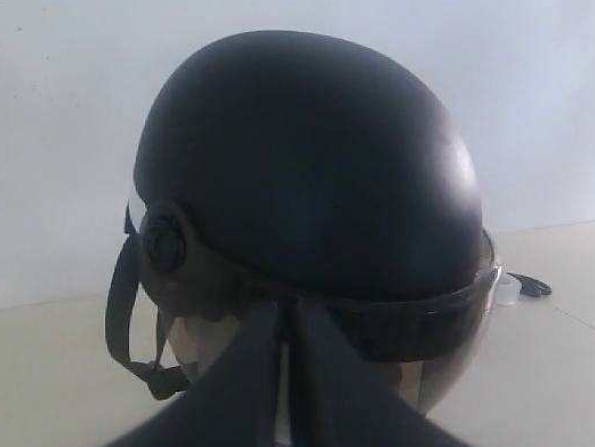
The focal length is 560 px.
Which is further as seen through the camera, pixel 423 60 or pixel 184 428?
pixel 423 60

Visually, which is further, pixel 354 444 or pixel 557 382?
pixel 557 382

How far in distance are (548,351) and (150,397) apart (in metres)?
0.53

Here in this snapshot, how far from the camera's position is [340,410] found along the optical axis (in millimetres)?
74

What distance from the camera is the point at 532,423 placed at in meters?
0.63

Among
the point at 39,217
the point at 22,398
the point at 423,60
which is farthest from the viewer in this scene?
the point at 423,60

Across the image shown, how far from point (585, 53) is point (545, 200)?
30.2 centimetres

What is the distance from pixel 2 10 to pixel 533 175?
3.031 ft

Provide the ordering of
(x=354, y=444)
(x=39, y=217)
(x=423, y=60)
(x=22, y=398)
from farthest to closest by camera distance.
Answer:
(x=423, y=60) → (x=39, y=217) → (x=22, y=398) → (x=354, y=444)

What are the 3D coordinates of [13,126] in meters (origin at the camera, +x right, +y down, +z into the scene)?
(-0.320, -0.109, 0.633)

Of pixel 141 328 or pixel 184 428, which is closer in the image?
pixel 184 428

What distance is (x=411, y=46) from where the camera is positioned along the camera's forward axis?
0.81 metres

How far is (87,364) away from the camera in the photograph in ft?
2.22

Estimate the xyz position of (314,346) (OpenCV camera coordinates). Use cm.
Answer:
(0.3, 2.1, 9.4)

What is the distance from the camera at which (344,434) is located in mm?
67

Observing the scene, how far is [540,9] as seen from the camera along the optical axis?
0.89m

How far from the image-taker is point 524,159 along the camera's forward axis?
1052 millimetres

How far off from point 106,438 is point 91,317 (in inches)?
9.39

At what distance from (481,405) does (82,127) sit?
56.5 cm

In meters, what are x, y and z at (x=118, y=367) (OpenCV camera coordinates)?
(-0.213, 0.171, 0.676)

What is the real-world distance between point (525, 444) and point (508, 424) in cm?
3.0

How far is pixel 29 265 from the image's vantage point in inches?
28.57

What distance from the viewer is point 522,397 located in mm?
673
